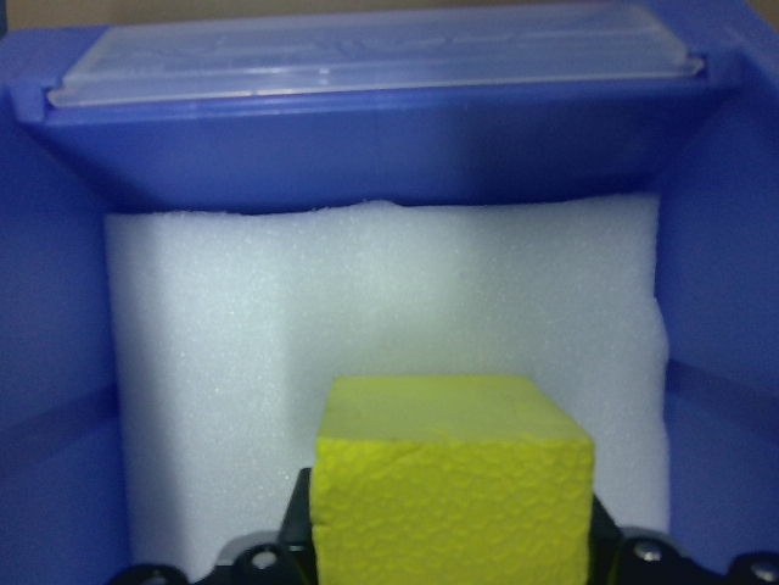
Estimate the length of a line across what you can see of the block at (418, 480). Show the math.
Real span ~ 5.7 cm
Edge pixels: (309, 480), (593, 480)
Span in pixels = 593 - 309 = 284 px
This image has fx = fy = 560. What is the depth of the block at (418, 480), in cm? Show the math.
Depth = focal length * real span / span in pixels = 560 * 5.7 / 284 = 11.2 cm
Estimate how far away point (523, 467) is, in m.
0.11
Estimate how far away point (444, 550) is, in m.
0.11
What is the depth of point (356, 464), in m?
0.11
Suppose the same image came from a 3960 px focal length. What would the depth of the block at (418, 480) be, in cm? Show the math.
Depth = focal length * real span / span in pixels = 3960 * 5.7 / 284 = 79.5 cm
